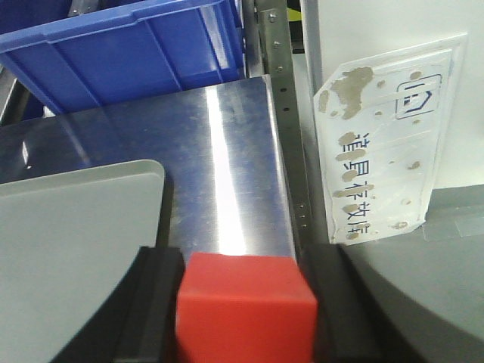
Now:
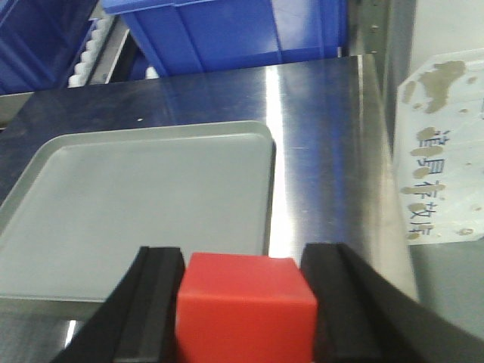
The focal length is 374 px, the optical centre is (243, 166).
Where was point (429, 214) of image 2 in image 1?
[364, 213]
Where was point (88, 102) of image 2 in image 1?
out of view
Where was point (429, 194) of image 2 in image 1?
[361, 195]
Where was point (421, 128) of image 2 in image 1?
[342, 134]
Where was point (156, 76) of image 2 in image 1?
[51, 114]
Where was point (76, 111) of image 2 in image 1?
out of view
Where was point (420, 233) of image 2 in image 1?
[358, 232]
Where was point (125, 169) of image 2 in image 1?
[10, 228]
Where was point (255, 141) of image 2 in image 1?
[150, 180]
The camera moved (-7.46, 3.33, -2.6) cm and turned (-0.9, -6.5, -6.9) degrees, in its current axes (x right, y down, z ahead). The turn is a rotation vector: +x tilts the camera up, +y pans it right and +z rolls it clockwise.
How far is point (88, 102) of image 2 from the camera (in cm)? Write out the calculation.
Match in image 1: out of view, so can't triangulate
Depth by eye ~ 65.4 cm
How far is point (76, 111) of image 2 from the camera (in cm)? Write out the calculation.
Match in image 1: out of view, so can't triangulate
Depth by eye ~ 63.7 cm
